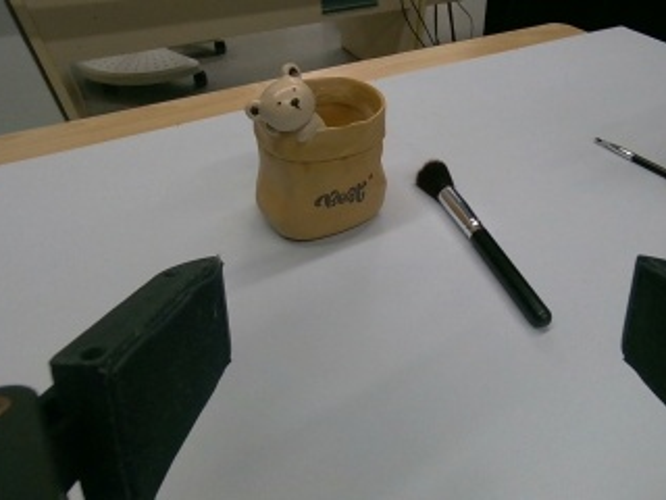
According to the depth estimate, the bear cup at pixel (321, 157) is 25 cm from the camera.
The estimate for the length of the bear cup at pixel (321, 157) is 10 cm.
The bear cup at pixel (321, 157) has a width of 7 cm.
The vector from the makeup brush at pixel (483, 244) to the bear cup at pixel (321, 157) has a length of 11 cm.
